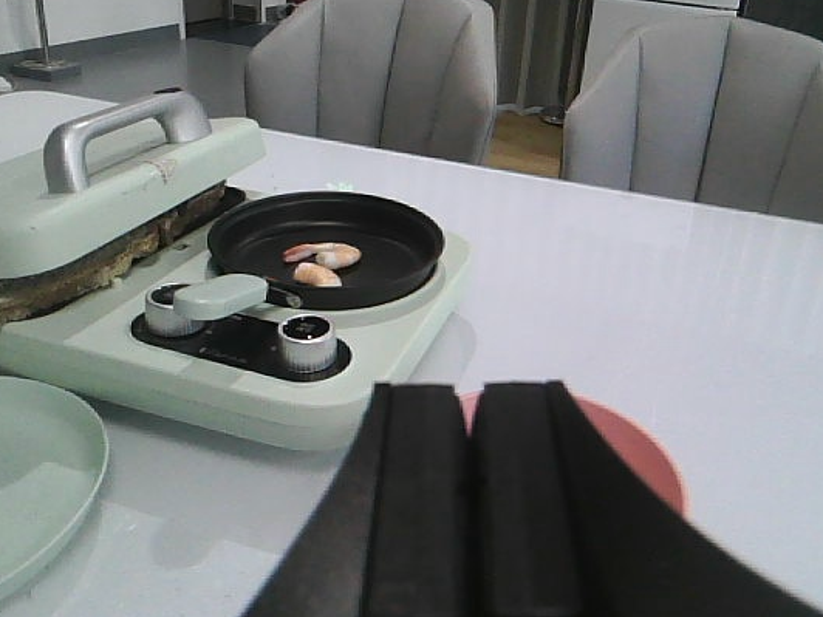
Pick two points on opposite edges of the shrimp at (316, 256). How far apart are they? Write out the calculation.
Real size ≈ 5.5 cm
Edges: (283, 256), (361, 256)
Size in the image = 361 − 283 = 78 px
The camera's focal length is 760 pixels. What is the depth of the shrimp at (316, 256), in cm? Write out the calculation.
Depth = focal length × real size / size in the image = 760 × 5.5 / 78 = 53.6 cm
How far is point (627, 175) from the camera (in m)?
1.298
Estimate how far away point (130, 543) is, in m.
0.376
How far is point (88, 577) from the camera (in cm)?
35.5
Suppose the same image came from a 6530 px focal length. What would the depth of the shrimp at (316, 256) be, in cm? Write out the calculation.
Depth = focal length × real size / size in the image = 6530 × 5.5 / 78 = 460.4 cm
